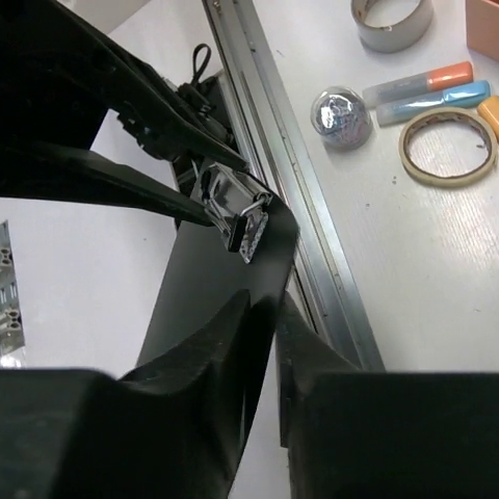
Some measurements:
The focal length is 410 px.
Q1. Along the camera's left-right direction, which way would the clip have to move to get farther from the foil ball: right or left?
A1. left

Q2. Dragging the mouse pointer from the foil ball to the clip in this image, which way would it move, left or right?
A2. left

